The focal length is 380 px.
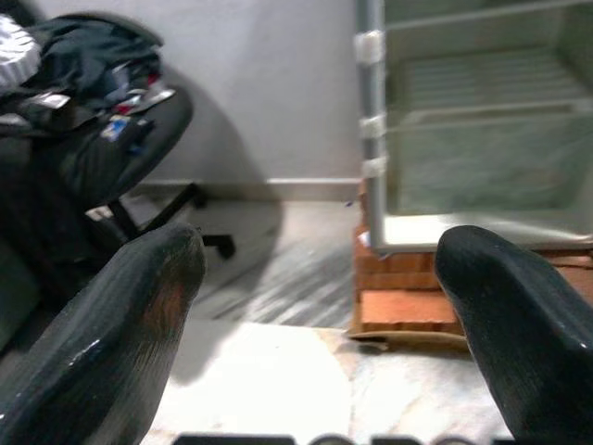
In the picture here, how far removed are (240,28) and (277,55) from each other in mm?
114

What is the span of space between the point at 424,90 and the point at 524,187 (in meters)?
0.304

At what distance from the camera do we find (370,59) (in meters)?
0.534

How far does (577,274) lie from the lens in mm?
766

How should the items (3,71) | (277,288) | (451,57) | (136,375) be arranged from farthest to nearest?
(277,288) → (451,57) → (3,71) → (136,375)

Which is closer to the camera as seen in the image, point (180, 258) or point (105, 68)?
point (180, 258)

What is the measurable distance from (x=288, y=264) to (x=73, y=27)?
80.5cm

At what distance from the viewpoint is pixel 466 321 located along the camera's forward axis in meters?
0.088

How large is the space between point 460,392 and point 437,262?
79.6 centimetres

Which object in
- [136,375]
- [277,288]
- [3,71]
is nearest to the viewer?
[136,375]

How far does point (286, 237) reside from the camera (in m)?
1.168

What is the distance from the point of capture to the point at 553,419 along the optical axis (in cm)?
6.2

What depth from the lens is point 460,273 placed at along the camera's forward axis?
0.087 metres

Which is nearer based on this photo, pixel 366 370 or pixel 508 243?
pixel 508 243

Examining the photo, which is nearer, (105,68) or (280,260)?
(105,68)

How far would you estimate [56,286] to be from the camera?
912mm

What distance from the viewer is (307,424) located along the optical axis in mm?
758

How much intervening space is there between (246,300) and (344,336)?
0.283 m

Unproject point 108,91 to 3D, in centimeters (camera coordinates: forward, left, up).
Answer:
(86.0, 43.8, 30.6)

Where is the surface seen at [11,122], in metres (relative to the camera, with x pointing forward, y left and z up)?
(0.684, 0.528, 0.185)

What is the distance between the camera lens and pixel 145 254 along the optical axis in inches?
2.88

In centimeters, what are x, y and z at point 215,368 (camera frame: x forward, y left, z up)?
(87.7, 19.4, -34.1)

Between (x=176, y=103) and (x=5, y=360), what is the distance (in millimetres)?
807
